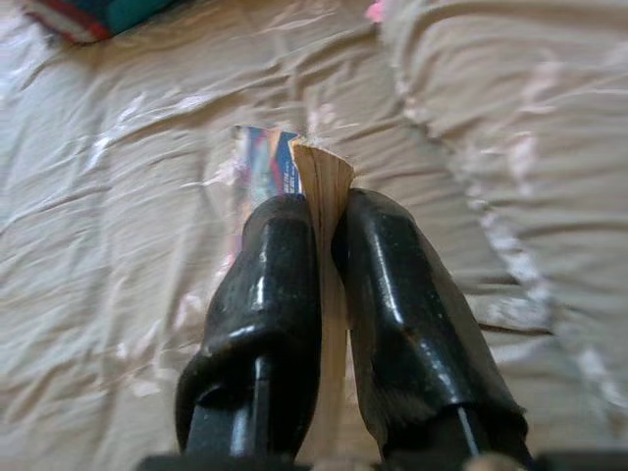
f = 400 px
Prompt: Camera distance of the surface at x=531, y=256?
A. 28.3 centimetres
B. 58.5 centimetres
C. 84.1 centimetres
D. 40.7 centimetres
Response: A

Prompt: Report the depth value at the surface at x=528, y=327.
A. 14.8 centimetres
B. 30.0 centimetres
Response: B

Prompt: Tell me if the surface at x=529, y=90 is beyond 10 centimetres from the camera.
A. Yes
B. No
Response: A

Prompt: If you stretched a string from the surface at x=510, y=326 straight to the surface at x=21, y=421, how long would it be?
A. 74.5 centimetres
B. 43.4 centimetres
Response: B

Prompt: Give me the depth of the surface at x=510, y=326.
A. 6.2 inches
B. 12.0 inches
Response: B

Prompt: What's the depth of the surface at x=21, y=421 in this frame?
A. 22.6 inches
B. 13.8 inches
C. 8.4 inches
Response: B

